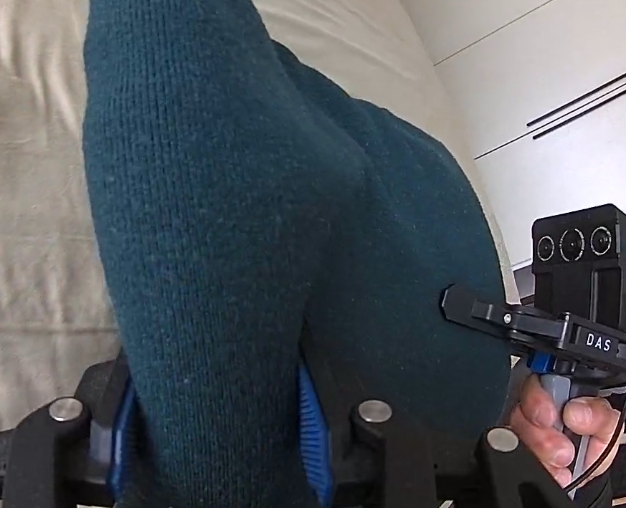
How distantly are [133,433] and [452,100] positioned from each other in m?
2.076

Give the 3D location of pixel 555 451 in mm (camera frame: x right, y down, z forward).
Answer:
(173, 136, 248)

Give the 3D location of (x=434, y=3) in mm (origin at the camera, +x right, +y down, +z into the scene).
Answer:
(663, -1196, 1876)

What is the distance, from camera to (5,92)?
201 mm

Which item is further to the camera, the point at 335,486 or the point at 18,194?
the point at 18,194

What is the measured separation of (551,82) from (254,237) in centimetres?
200.6

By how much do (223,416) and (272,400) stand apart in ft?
0.038

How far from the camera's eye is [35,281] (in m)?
0.189

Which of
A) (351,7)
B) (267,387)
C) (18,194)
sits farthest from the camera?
(351,7)

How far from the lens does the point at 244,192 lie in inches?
3.33

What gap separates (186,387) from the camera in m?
0.082

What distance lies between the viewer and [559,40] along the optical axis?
1.566m

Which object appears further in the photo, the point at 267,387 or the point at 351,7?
the point at 351,7

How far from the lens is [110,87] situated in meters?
0.075

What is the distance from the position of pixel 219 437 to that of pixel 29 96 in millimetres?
242

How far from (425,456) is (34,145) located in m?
0.247

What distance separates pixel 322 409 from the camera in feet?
0.274

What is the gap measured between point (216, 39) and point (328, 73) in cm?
53.3

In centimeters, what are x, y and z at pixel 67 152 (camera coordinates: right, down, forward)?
(-14.6, -6.0, 22.9)

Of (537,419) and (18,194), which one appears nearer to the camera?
(18,194)

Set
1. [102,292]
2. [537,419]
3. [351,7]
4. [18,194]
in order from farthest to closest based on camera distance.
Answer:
[351,7] > [537,419] > [102,292] > [18,194]

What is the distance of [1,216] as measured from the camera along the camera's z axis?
7.07 inches

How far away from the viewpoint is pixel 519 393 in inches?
10.93
